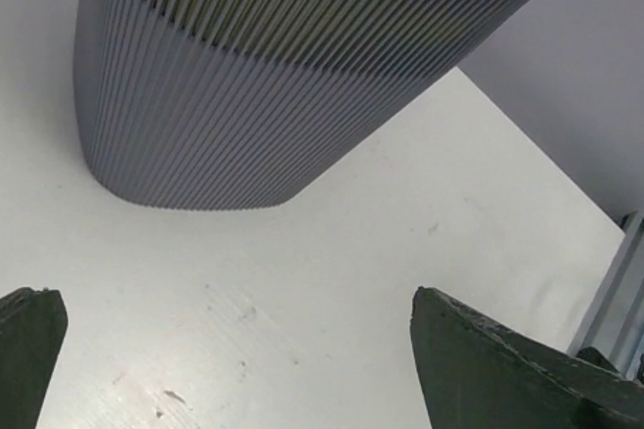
Prompt: The grey bin @ x=265, y=64 sideways from the fingers: how far?
Response: 1.5 centimetres to the right

Prompt: Work out how far the gripper fingertips are from the bins @ x=238, y=107.
Response: 22.0 centimetres

Prompt: Moving forward 31 centimetres along where it's aimed, does the hand stay short of the grey bin @ x=265, y=64? Write 1 for yes and 0 for no.
Response: 0

